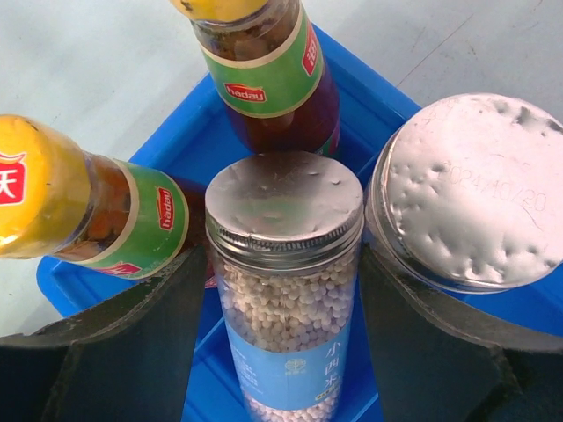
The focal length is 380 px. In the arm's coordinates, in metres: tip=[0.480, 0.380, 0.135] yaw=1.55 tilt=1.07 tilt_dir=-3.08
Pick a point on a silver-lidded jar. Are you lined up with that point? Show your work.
Silver-lidded jar: at (480, 206)
Going straight down, the gripper lands at: (281, 254)
Gap right in the picture ≈ 0.062 m
Gap up in the picture ≈ 0.009 m
Picture right, in the arm's axes = (cos(yaw), sin(yaw)) = (cos(1.55), sin(1.55)) = (0.021, 1.000)
Picture up, in the arm's axes = (-sin(yaw), cos(yaw)) = (-1.000, 0.021)
Move = gap right · picture right + gap up · picture up = 0.062 · (0.021, 1.000) + 0.009 · (-1.000, 0.021) = (-0.008, 0.062) m
Goal = tip + move = (0.480, 0.380) + (-0.008, 0.062) = (0.472, 0.442) m
Length of the move = √((-0.008)² + 0.062²) = 0.063 m
Lined up (within 0.02 m)? 0.063 ≥ 0.02, so no
